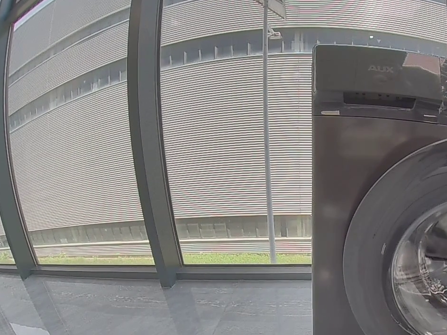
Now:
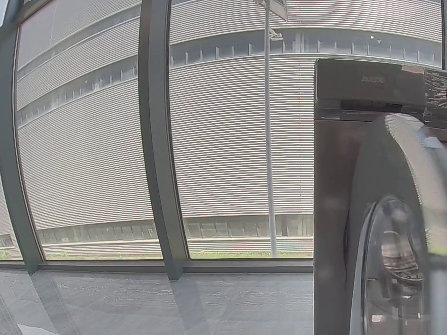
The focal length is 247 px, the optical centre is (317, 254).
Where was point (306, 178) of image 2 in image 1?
[305, 179]
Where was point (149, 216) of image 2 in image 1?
[142, 219]
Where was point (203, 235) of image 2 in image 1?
[201, 235]
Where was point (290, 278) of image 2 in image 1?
[288, 285]
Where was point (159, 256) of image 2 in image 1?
[151, 262]
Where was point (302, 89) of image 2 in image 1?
[301, 89]
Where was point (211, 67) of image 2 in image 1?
[208, 67]
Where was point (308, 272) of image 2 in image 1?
[306, 278]
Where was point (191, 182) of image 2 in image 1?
[188, 184]
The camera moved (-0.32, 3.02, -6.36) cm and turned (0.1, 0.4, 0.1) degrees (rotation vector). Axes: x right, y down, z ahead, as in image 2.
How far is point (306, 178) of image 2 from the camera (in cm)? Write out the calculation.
Same point in image 1: (305, 179)
Lens distortion: small
Corrected for the turn = (305, 179) rotated by (-0.1, -0.4, -0.1) degrees = (303, 179)
Disparity in x = 303 - 306 = -3 px, too small to triangulate
Estimated depth ≈ 123.7 cm
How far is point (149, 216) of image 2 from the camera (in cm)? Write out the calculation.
Same point in image 1: (142, 219)
Lens distortion: too large to triangulate
Estimated depth ≈ 129.0 cm
